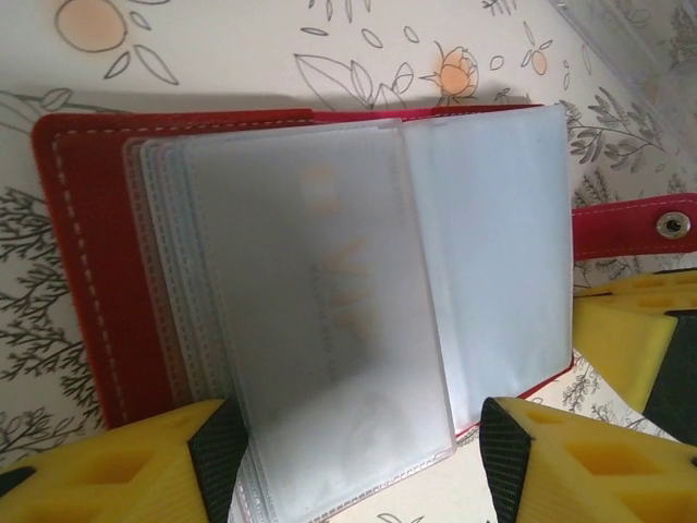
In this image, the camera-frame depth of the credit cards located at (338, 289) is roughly 10.6 centimeters.
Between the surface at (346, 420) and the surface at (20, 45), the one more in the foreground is the surface at (20, 45).
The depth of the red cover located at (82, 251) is 8.1 centimeters.
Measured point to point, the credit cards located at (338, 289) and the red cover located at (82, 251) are 5.5 centimeters apart.
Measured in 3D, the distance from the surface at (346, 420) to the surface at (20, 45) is 10.6 centimeters.
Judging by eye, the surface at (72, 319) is 8.4 centimeters from the camera.
